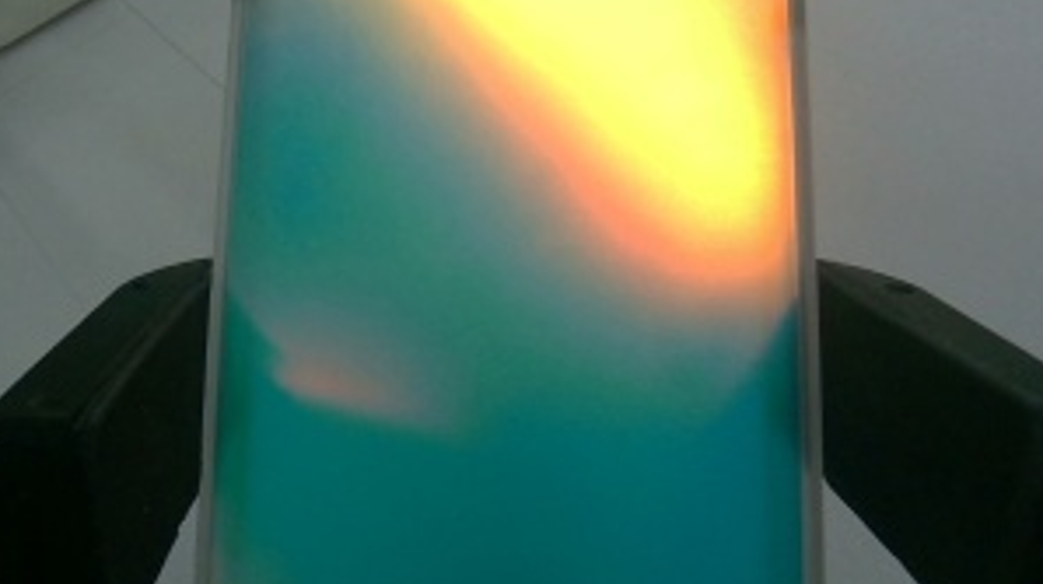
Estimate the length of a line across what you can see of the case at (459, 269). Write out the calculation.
Physical span ~ 6.6 cm
Edges: (218, 269), (810, 269)
Span in pixels = 810 - 218 = 592 px
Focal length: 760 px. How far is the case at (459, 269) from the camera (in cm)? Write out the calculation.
Distance from the camera = focal length * physical span / span in pixels = 760 * 6.6 / 592 = 8.5 cm
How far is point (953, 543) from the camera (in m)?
0.072
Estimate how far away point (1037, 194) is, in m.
0.230
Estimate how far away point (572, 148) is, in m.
0.085
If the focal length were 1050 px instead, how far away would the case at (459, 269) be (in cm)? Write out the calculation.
Distance from the camera = focal length * physical span / span in pixels = 1050 * 6.6 / 592 = 11.7 cm
